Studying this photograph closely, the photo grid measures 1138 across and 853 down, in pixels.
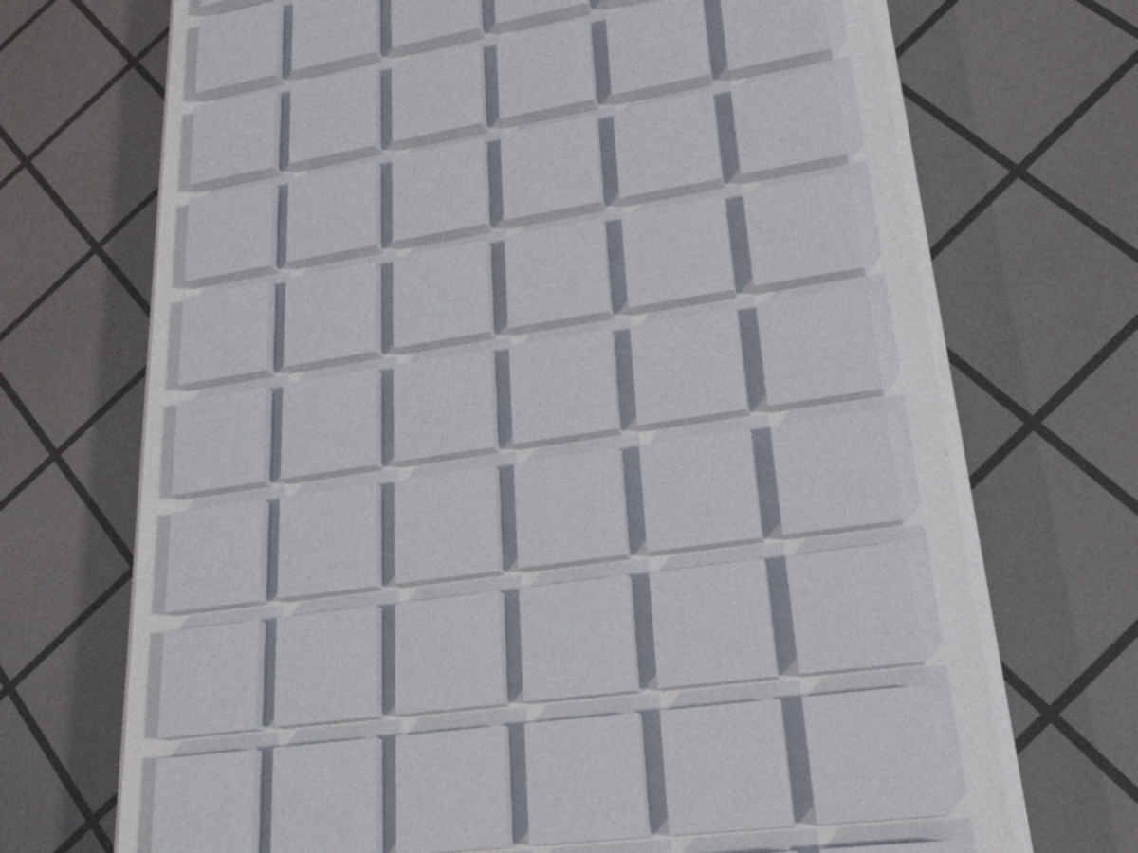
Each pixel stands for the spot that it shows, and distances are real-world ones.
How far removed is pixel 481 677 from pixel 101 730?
0.244ft

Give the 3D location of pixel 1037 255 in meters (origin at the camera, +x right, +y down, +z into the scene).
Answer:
(0.071, -0.026, 0.199)

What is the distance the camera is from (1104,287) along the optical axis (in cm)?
19.4

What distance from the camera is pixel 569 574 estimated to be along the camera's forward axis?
18.8cm

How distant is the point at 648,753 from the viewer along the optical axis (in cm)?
17.6

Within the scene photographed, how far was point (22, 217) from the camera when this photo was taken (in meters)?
0.26

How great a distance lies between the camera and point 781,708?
0.566 feet

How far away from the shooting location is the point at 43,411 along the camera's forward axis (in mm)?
241

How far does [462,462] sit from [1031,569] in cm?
8.4

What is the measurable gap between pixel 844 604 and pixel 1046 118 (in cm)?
8.9

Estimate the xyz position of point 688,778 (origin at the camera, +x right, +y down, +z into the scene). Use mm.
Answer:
(16, 46, 171)

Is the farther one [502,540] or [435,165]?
[435,165]

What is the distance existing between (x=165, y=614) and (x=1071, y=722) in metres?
0.13

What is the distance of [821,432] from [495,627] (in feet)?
0.17

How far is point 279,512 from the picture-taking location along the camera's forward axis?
0.670 ft

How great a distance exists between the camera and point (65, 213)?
25.6 centimetres

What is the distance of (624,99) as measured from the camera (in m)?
0.21

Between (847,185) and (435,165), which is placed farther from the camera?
(435,165)

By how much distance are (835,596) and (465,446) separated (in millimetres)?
59

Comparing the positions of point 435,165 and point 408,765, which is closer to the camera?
point 408,765

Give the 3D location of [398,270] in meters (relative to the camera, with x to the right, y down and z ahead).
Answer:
(-0.027, -0.025, 0.209)
